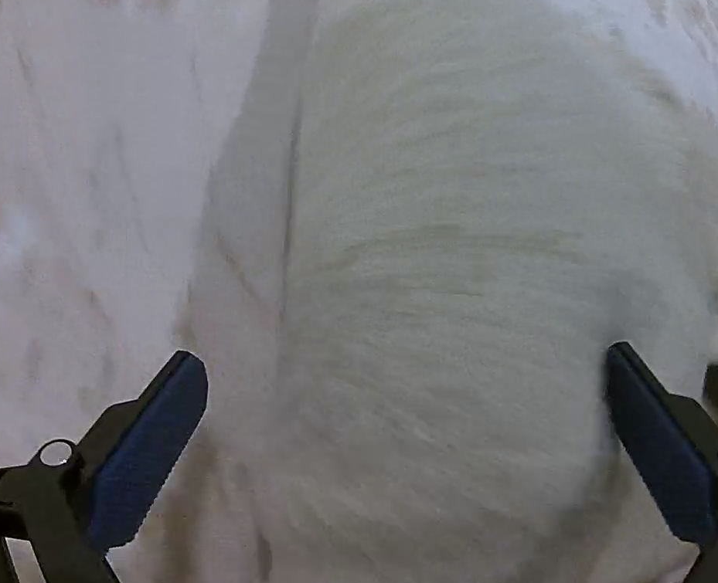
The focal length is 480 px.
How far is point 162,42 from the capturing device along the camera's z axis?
13.3 centimetres

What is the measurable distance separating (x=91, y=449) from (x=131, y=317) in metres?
0.053

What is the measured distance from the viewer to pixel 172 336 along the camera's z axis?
0.416 feet

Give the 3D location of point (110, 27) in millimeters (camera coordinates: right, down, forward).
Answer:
(-85, -83, 125)

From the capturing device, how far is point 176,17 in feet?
0.444

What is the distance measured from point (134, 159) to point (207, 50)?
4.6 cm

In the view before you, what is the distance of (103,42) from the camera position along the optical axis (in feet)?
0.406

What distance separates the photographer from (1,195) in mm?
106

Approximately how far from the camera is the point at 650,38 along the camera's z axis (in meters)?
0.297

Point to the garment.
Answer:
(476, 266)

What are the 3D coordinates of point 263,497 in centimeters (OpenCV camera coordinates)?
(-2.9, 6.2, 13.1)

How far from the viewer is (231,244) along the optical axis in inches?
5.43

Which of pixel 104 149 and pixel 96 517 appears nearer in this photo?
pixel 96 517

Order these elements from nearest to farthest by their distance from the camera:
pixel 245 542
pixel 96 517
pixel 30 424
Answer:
1. pixel 96 517
2. pixel 30 424
3. pixel 245 542

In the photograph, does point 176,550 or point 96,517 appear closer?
point 96,517

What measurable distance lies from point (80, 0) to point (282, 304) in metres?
0.125

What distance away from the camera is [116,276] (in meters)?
0.120

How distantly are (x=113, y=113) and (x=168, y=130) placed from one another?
0.019 metres
